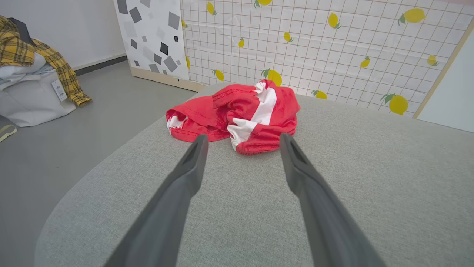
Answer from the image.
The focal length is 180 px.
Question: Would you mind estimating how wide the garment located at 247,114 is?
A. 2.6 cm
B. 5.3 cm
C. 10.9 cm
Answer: C.

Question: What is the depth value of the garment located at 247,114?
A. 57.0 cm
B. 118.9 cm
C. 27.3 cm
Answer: C.

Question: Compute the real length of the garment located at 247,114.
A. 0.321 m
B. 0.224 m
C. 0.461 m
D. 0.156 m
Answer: B.

